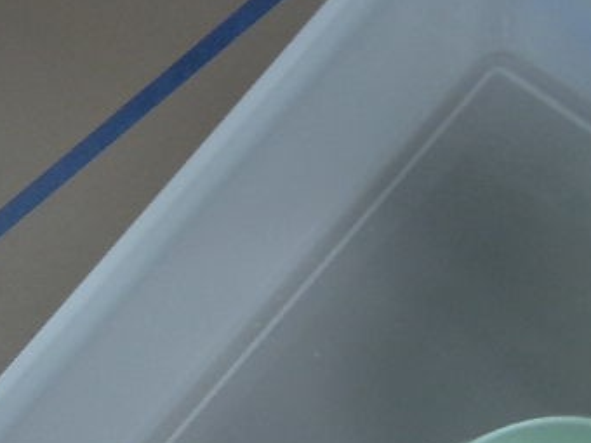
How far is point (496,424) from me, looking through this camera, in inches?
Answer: 10.5 in
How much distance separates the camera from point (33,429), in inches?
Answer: 8.9 in
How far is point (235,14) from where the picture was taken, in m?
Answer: 0.329 m
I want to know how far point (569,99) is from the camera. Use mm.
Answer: 292 mm
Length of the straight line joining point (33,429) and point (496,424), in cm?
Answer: 14.7 cm
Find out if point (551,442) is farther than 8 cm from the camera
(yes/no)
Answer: yes
